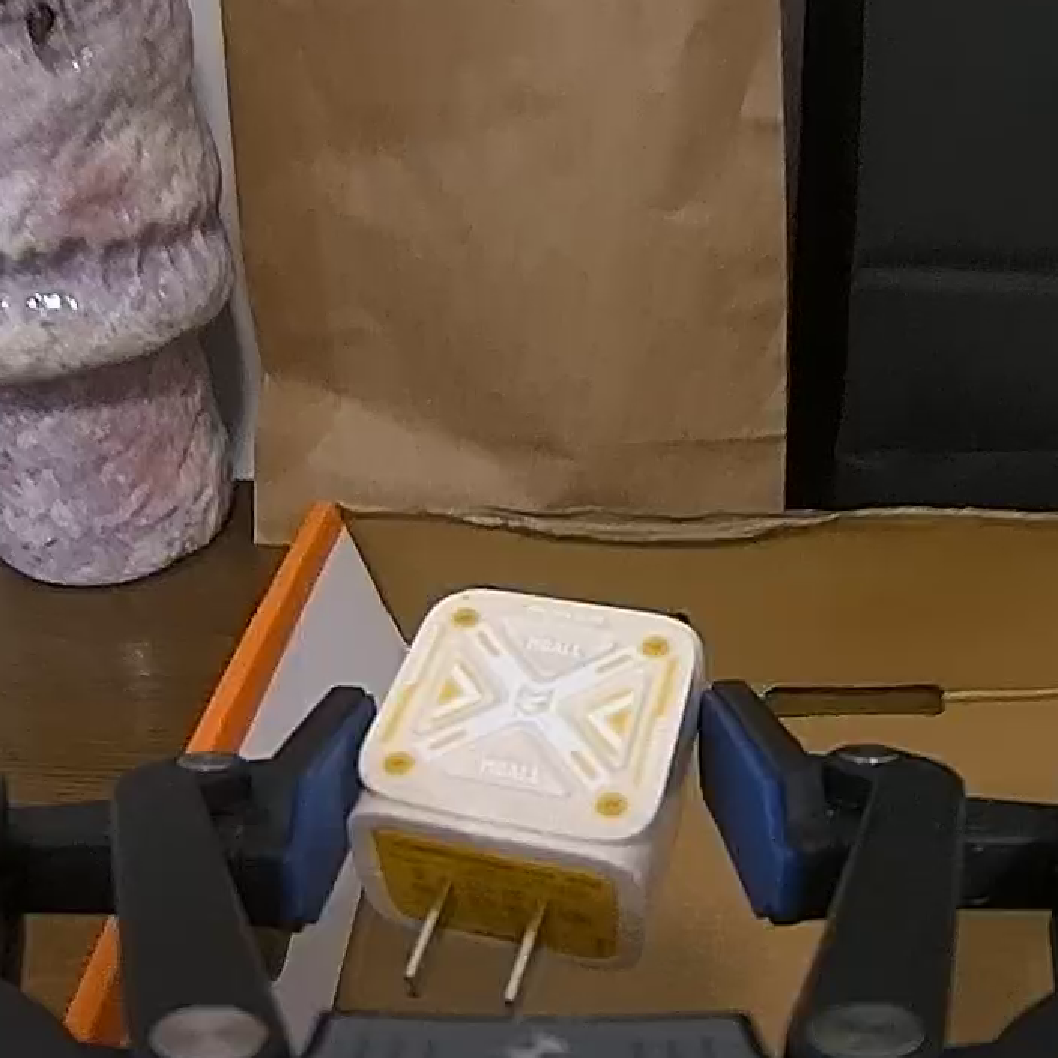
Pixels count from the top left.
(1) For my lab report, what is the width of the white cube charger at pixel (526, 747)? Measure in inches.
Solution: It's about 1.6 inches across.
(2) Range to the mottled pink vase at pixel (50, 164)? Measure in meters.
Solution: Approximately 0.341 meters.
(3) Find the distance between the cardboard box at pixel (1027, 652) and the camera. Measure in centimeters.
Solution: The depth is 33.9 centimeters.
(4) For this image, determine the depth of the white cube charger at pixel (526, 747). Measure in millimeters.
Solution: The camera is 135 millimeters from the white cube charger at pixel (526, 747).
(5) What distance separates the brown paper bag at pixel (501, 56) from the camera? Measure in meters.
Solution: The brown paper bag at pixel (501, 56) sits about 0.378 meters away.
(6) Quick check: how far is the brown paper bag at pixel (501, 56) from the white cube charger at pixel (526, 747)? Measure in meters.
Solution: That's roughly 0.298 meters.
